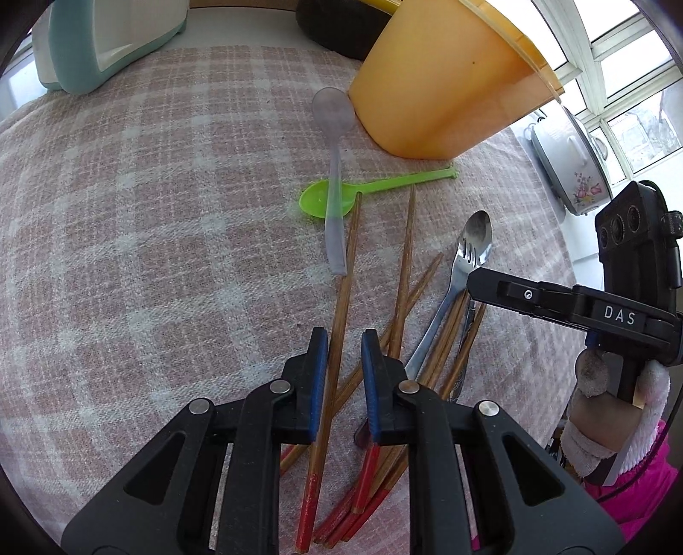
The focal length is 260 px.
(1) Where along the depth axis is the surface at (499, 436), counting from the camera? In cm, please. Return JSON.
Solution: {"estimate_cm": 5.1}
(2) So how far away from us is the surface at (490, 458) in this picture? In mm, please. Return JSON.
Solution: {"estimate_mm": 46}
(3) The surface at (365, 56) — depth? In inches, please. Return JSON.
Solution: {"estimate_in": 8.7}
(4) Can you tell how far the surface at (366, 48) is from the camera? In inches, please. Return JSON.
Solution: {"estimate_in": 8.2}
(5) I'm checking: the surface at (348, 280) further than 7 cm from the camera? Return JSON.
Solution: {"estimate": true}
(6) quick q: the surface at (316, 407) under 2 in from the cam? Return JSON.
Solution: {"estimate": false}
